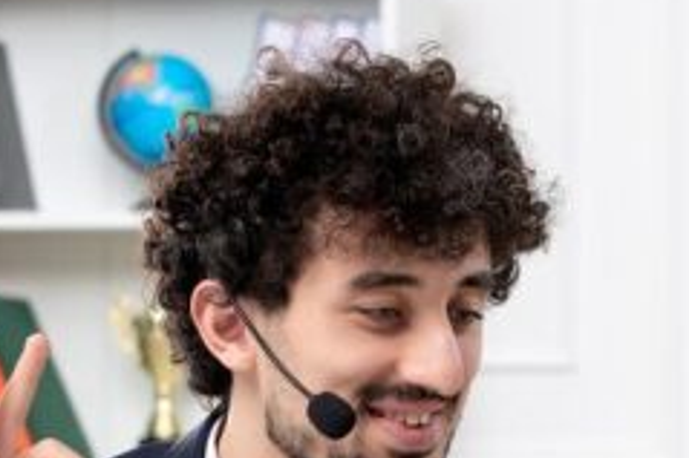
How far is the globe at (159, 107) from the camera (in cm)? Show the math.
Edges: (193, 61), (110, 148)
Physical size ~ 17.8 cm
Size in pixels = sqrt((193 - 110)**2 + (148 - 61)**2) = 120 px
Focal length ~ 2830 px
Distance = focal length * physical size / size in pixels = 2830 * 17.8 / 120 = 419.8 cm
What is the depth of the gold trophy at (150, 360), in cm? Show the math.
Edges: (130, 298), (168, 440)
Physical size ~ 22.0 cm
Size in pixels = sqrt((168 - 130)**2 + (440 - 298)**2) = 147 px
Distance = focal length * physical size / size in pixels = 2830 * 22.0 / 147 = 423.5 cm
